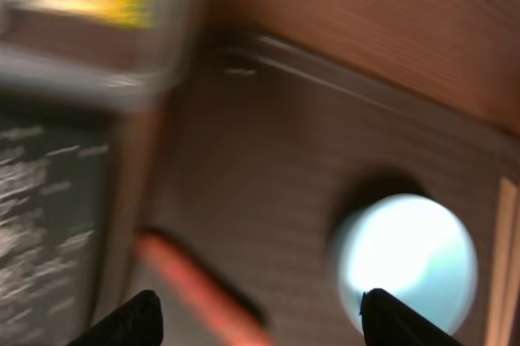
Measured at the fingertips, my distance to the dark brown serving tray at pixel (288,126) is 21.2 cm.
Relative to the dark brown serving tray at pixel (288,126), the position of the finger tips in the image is lower.
